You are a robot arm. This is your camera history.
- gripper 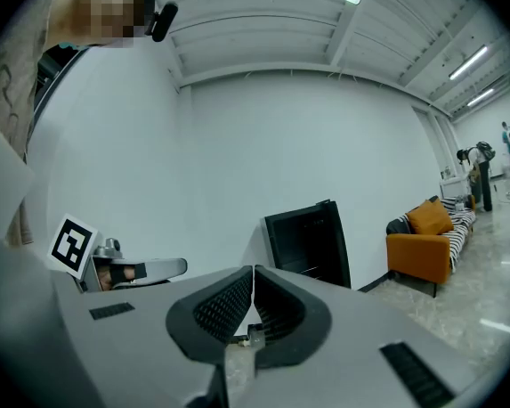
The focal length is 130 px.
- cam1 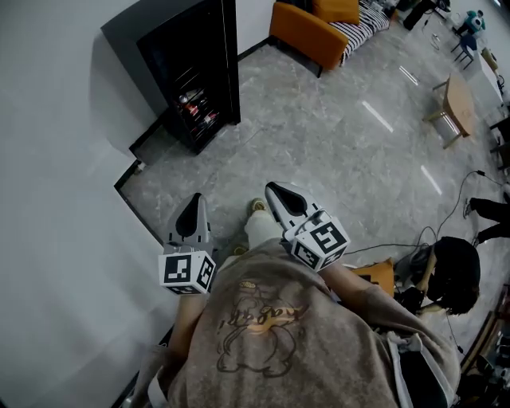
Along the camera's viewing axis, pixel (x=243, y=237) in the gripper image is 106 centimetres out.
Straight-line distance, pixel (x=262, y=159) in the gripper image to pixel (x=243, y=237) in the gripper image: 68 centimetres.
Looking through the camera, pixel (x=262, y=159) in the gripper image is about 112 centimetres away.
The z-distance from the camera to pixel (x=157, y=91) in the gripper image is 80 centimetres.
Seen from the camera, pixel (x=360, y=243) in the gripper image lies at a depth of 105 centimetres.
